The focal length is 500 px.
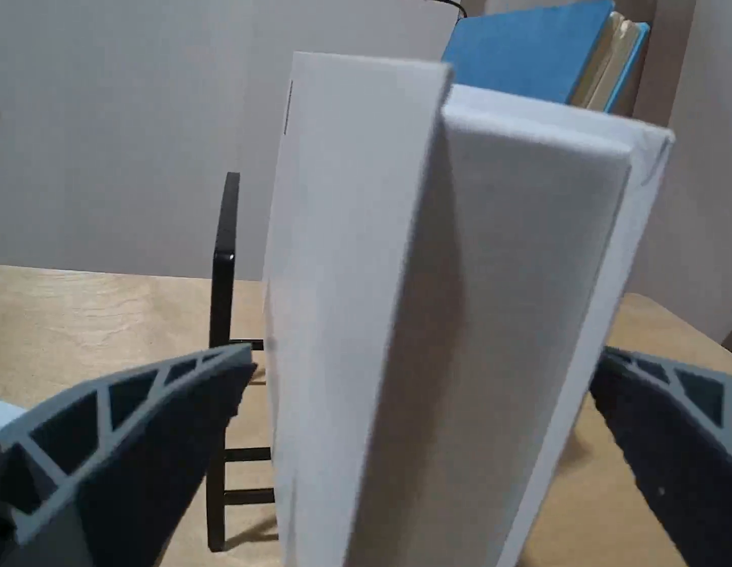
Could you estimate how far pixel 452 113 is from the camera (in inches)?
2.56

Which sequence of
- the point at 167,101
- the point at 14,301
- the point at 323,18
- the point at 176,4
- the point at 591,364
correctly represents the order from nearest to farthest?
the point at 591,364 < the point at 14,301 < the point at 323,18 < the point at 176,4 < the point at 167,101

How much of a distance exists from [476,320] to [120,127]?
1.440 metres

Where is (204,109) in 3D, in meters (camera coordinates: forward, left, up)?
(1.304, 0.445, 0.458)

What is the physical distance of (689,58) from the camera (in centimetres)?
132.2

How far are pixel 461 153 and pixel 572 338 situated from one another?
4.3 centimetres

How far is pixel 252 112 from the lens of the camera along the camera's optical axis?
115.9 cm

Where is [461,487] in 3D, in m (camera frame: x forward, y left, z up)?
(0.097, -0.018, -0.040)

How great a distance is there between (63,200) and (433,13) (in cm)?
110.9

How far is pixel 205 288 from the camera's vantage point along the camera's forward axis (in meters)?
0.442

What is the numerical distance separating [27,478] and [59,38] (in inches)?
57.71

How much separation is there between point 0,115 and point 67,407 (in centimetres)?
152.3

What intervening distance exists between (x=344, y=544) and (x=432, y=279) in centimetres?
5.7

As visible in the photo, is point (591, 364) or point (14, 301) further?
point (14, 301)

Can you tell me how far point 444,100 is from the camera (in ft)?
0.209

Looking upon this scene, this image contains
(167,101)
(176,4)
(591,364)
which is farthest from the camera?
(167,101)

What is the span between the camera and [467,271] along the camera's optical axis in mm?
76

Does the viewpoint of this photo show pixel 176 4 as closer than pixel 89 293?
No

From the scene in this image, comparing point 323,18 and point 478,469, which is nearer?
point 478,469

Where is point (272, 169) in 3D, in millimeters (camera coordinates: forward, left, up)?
(1220, 237, 275)

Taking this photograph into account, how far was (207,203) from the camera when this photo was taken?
4.627 feet

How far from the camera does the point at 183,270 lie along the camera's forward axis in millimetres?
1479

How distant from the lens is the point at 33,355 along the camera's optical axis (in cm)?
31.8
